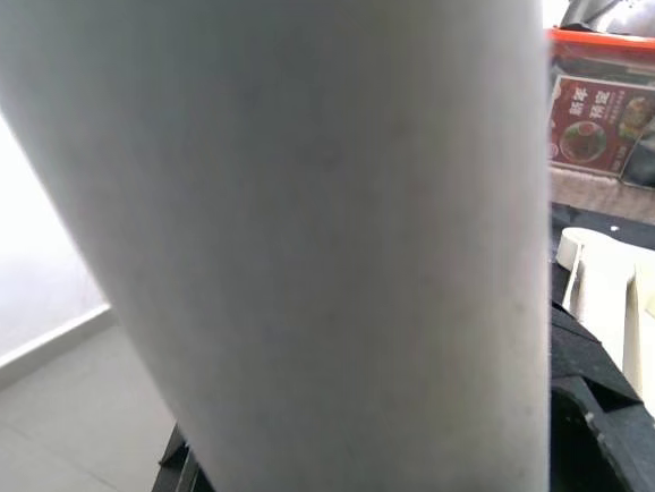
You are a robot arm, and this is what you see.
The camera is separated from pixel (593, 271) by 42.1 cm.
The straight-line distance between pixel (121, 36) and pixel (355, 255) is 2.6 cm.
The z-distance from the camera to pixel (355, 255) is 4.1 cm.
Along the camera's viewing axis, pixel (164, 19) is 3.7 cm out.
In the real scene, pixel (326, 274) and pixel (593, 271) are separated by 45.2 cm, point to point.
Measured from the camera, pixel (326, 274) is 4.2 cm away.
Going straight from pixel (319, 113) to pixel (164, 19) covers 1.4 cm.
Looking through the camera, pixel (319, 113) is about 3.8 cm away.
